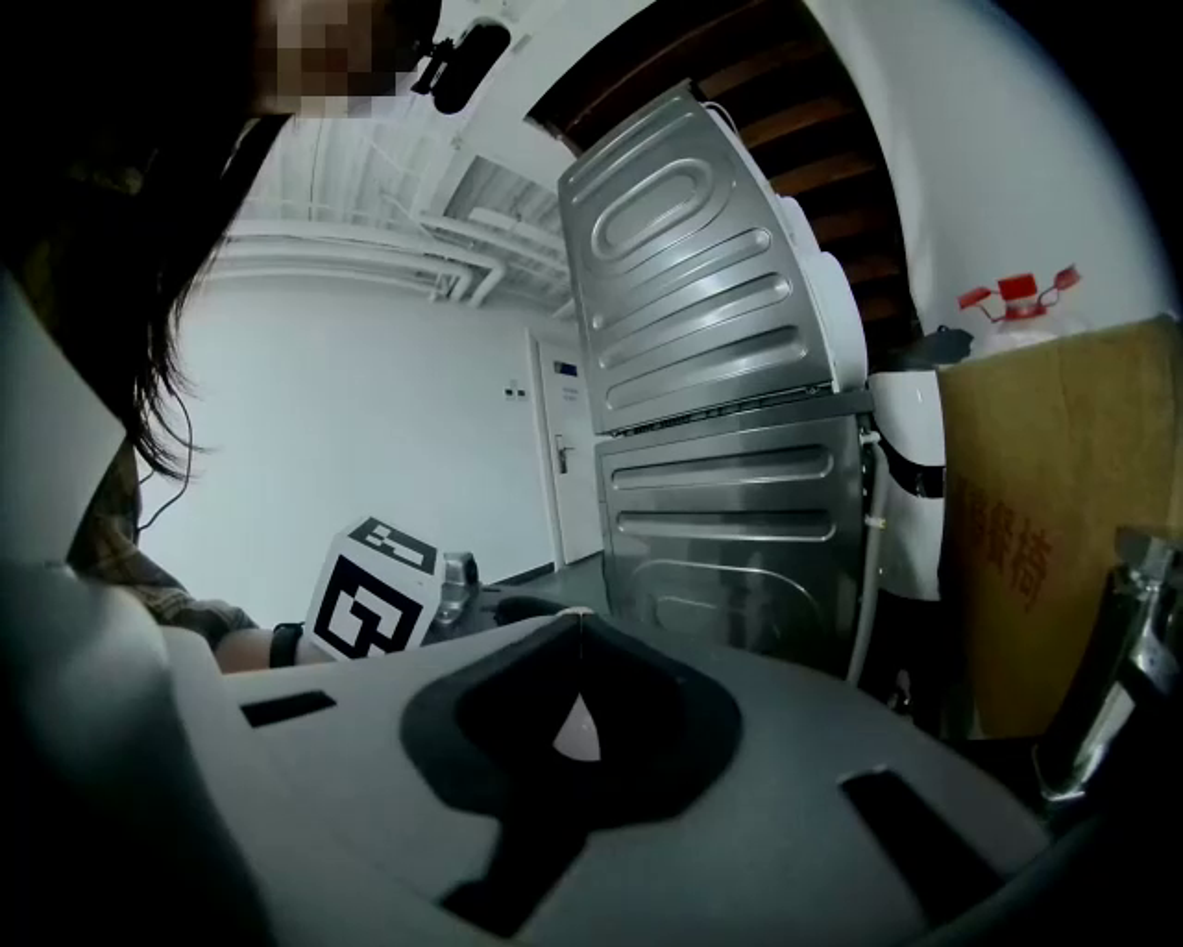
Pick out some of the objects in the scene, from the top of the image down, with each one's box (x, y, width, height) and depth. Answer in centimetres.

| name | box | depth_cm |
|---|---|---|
| silver metal appliance | [558, 87, 313, 586] | 41.9 |
| white door | [538, 340, 65, 224] | 235.3 |

